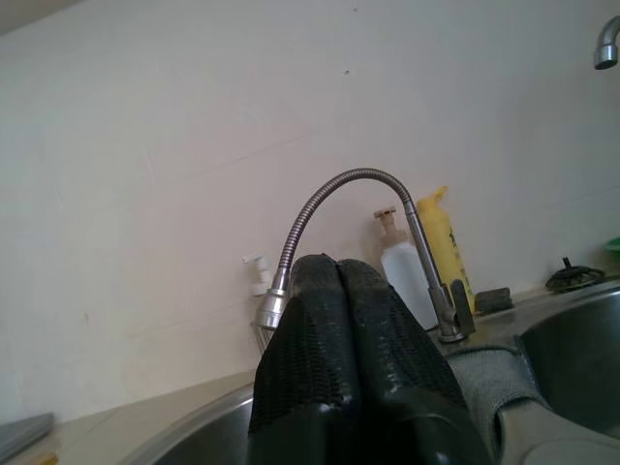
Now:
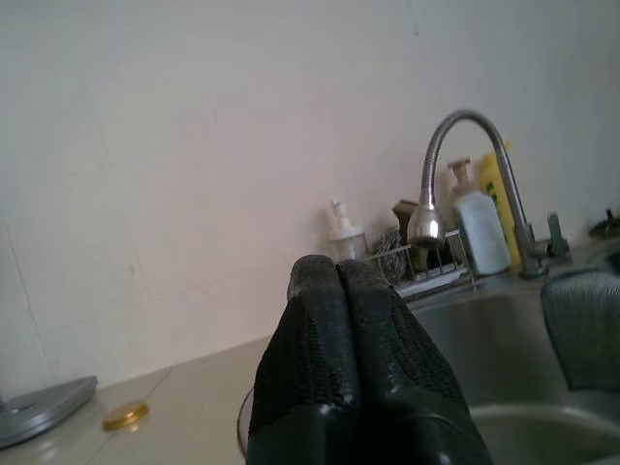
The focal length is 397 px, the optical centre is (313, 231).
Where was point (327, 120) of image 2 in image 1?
[258, 170]
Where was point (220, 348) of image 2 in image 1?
[162, 390]
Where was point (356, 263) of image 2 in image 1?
on the gripper
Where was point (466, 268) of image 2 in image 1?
hidden
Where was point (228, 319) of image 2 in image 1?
[168, 364]
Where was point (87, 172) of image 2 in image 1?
[51, 228]
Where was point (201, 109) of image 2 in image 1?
[144, 166]
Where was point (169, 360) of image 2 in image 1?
[118, 400]
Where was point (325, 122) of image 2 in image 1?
[256, 172]
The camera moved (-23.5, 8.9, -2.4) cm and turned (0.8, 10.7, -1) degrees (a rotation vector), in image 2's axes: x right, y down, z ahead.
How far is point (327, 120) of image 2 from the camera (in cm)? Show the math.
Same point in image 1: (258, 170)
Lens distortion: small
Without the rotation = (258, 170) rotated by (-0.8, -10.7, 1) degrees = (181, 171)
Shift in x = 181 − 327 = -146 px
Pixels from centre = 181 − 313 = -132 px
Depth = (focal length × move right − pixels from centre × move ahead) ÷ shift = (397 × (-23.5) − (-132) × (-2.4)) ÷ (-146) = (-9329.5 − 316.8) ÷ (-146) = -9646.3 ÷ (-146) = 66.1 cm
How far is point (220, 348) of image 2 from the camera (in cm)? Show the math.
Same point in image 1: (162, 390)
Lens distortion: small
Without the rotation = (162, 390) rotated by (-0.8, -10.7, 1) degrees = (65, 409)
Shift in x = 65 − 220 = -155 px
Pixels from centre = 65 − 313 = -248 px
Depth = (focal length × move right − pixels from centre × move ahead) ÷ shift = (397 × (-23.5) − (-248) × (-2.4)) ÷ (-155) = (-9329.5 − 595.2) ÷ (-155) = -9924.7 ÷ (-155) = 64.0 cm
